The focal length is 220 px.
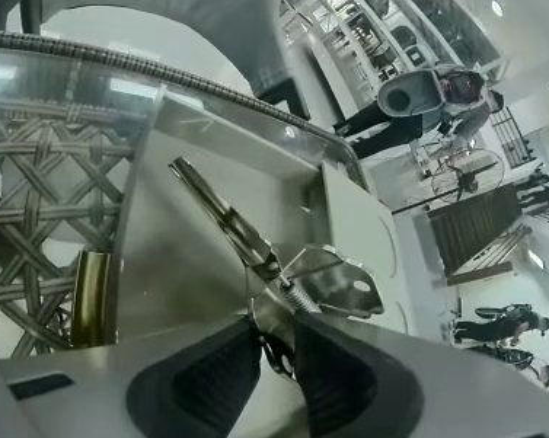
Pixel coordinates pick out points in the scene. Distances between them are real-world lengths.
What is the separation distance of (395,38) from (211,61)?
251.3cm

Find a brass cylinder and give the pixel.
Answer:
(96, 300)

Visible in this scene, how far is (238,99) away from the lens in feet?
0.714

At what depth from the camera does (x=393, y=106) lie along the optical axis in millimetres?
1332

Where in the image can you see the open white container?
[184, 274]

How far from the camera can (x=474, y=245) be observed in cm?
361.1

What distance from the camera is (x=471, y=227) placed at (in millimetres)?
3626

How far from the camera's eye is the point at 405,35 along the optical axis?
5.513 ft

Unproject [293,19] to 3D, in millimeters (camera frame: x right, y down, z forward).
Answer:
(188, -2098, 1799)

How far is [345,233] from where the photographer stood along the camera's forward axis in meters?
0.196

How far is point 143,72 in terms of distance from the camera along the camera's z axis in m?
0.149

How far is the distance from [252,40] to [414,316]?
124.76 inches

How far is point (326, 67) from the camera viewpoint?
2.456 m

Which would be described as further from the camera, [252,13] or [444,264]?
[444,264]

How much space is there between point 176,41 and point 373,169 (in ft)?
8.873

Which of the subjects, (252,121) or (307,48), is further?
(307,48)

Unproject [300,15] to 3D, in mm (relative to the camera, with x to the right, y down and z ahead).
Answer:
(248, -2005, 1656)

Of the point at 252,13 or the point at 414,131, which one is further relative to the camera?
the point at 414,131

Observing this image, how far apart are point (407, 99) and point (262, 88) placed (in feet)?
4.568
